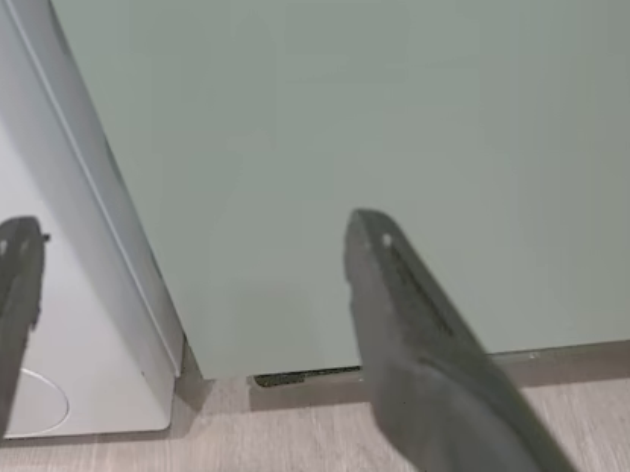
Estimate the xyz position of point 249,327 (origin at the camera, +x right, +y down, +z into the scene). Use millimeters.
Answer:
(-38, 53, 443)

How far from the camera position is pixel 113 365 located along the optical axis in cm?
46.2

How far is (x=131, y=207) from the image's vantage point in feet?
1.26

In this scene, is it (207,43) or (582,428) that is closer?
(207,43)

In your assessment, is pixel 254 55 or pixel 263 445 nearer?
pixel 254 55

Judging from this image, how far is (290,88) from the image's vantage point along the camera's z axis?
1.011ft

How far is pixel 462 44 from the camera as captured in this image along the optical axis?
0.30 m

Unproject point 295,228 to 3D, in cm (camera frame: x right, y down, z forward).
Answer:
(-1.0, -0.4, 37.7)

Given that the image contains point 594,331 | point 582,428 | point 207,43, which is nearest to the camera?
point 207,43

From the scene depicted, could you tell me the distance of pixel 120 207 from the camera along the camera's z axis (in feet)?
1.26

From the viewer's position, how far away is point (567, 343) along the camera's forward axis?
1.575 feet

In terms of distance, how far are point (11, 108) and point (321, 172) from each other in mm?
143

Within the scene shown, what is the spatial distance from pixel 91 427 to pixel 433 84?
0.35 meters

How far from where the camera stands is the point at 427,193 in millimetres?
366

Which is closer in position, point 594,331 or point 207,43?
point 207,43

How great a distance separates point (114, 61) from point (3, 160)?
0.248 ft

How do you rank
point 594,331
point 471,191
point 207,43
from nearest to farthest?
point 207,43
point 471,191
point 594,331

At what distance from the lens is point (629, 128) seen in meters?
0.35

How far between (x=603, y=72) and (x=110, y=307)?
0.28 meters

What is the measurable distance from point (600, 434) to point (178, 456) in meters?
0.28

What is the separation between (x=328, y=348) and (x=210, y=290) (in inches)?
3.52

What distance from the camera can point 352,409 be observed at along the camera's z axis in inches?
22.16

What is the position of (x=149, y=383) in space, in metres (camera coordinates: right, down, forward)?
(-0.107, 0.096, 0.490)
